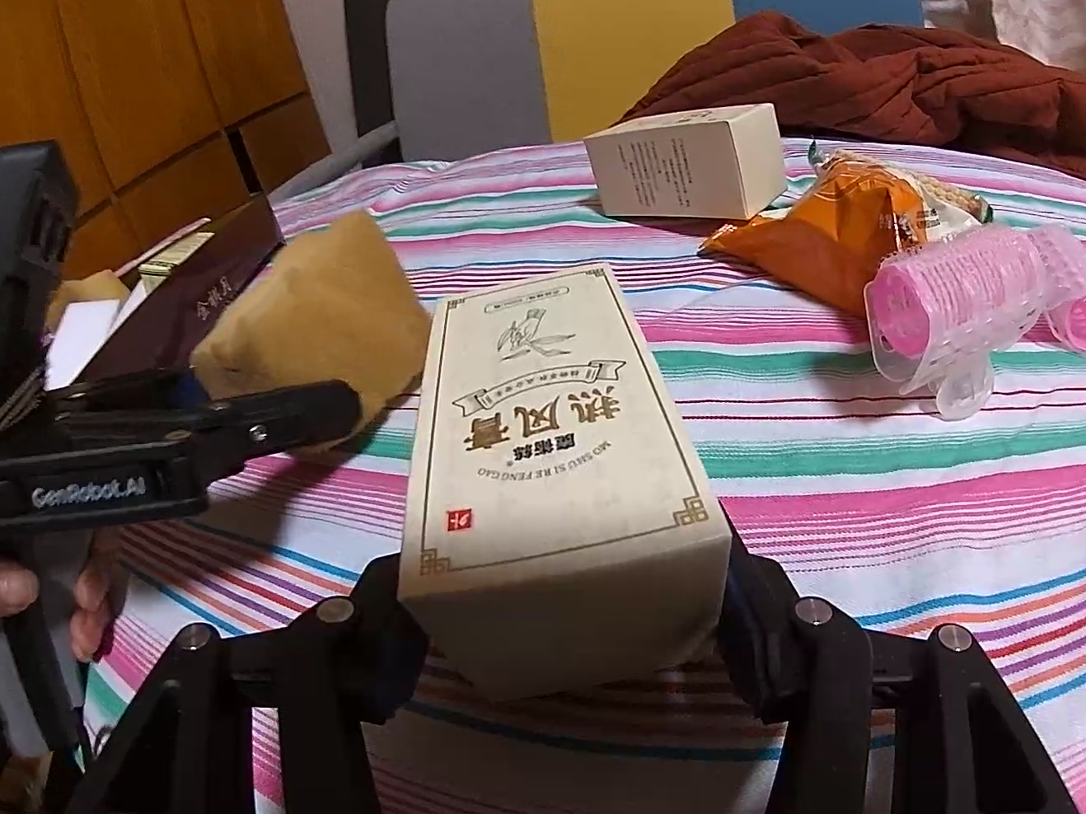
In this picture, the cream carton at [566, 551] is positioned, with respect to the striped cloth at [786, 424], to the left.
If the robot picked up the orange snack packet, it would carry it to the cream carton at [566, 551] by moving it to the left in the frame.
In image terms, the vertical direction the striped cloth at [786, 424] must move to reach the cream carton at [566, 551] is down.
